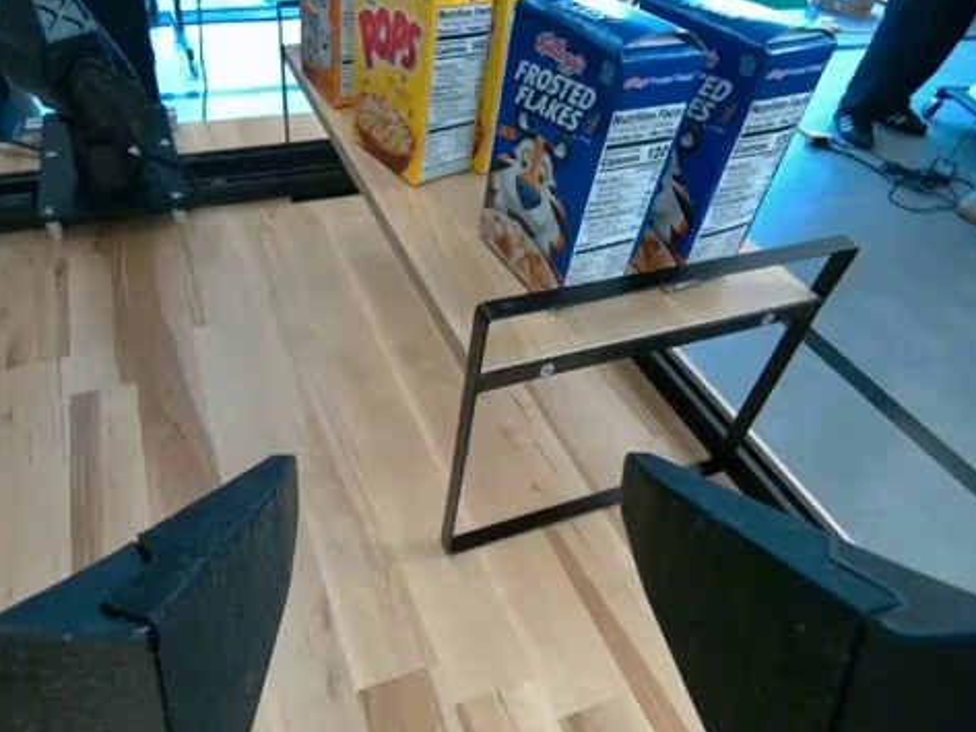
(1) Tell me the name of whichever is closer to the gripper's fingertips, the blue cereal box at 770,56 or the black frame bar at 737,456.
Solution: blue cereal box
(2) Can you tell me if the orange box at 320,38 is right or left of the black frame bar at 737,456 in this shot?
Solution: left
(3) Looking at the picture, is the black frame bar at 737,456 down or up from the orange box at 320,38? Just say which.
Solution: down
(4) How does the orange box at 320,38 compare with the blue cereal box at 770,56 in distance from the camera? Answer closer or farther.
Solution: farther
